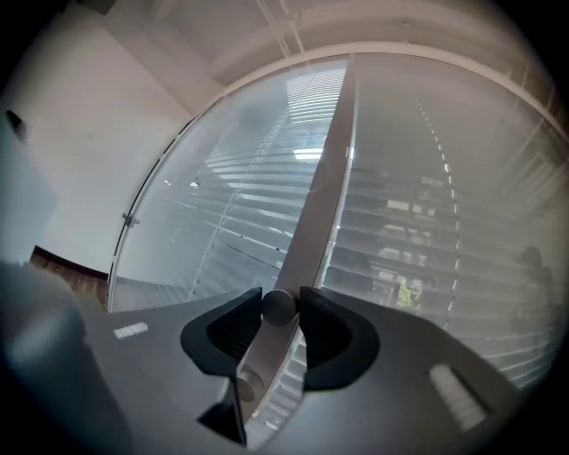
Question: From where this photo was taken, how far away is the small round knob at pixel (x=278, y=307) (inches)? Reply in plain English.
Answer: From the lens, the small round knob at pixel (x=278, y=307) is about 4.0 in away.

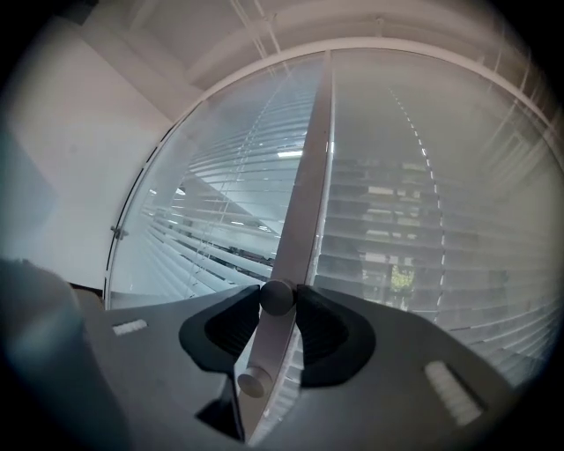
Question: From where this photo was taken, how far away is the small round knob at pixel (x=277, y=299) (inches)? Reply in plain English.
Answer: From the lens, the small round knob at pixel (x=277, y=299) is about 4.1 in away.

